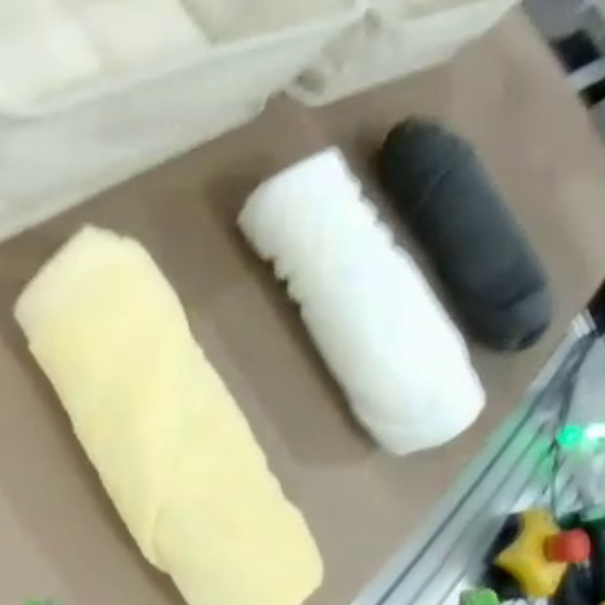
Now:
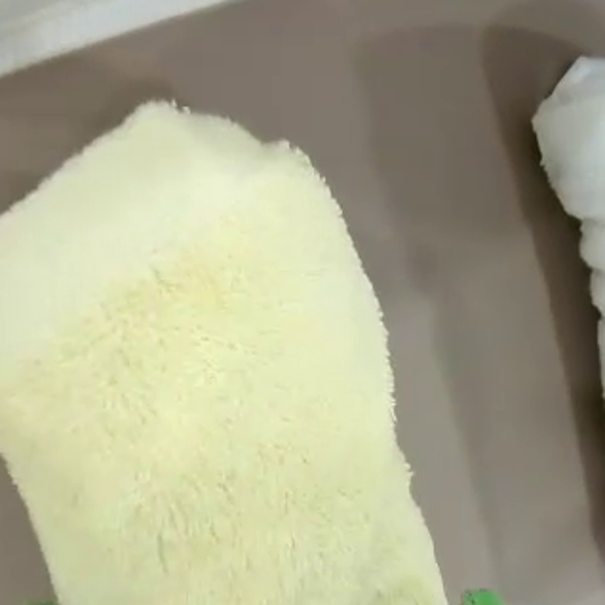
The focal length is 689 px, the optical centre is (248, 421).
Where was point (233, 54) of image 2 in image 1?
[95, 220]
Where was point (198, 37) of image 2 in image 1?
[79, 215]
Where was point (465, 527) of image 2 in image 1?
[261, 421]
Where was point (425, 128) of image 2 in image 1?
[186, 236]
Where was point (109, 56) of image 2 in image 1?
[45, 228]
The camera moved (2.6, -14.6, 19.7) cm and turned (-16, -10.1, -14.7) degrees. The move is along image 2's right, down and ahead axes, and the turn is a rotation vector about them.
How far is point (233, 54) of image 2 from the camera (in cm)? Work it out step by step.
Same point in image 1: (95, 220)
Lens distortion: too large to triangulate
Depth by eye ≈ 16.9 cm
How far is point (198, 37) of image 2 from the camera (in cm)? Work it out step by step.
Same point in image 1: (79, 215)
Lens distortion: too large to triangulate
Depth by eye ≈ 16.5 cm
